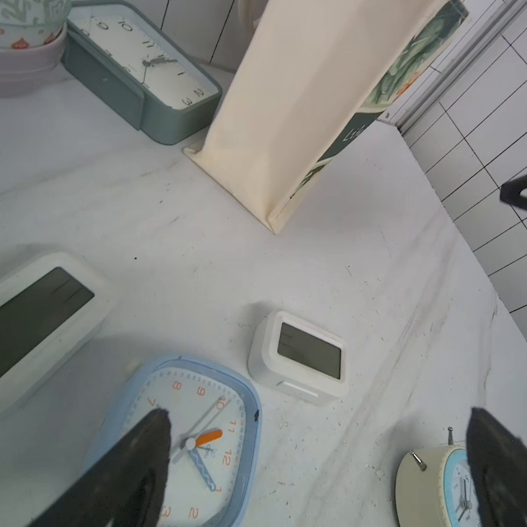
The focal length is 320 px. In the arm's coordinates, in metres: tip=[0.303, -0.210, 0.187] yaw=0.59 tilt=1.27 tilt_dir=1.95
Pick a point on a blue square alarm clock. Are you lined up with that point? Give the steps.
Blue square alarm clock: at (191, 444)
Going straight down, the gripper lands at: (155, 490)
Error right in the picture ≈ 0.006 m
Error up in the picture ≈ 0.018 m
Picture right, in the arm's axes = (cos(yaw), sin(yaw)) = (cos(0.59), sin(0.59)) = (0.831, 0.556)
Picture up, in the arm's axes = (-sin(yaw), cos(yaw)) = (-0.556, 0.831)
Move = error right · picture right + error up · picture up = 0.006 · (0.831, 0.556) + 0.018 · (-0.556, 0.831) = (-0.005, 0.018) m
New position = tip + move = (0.303, -0.210) + (-0.005, 0.018) = (0.298, -0.192) m
Length of the move = √((-0.005)² + 0.018²) = 0.019 m
Lined up (within 0.02 m)? 0.019 < 0.02, so yes
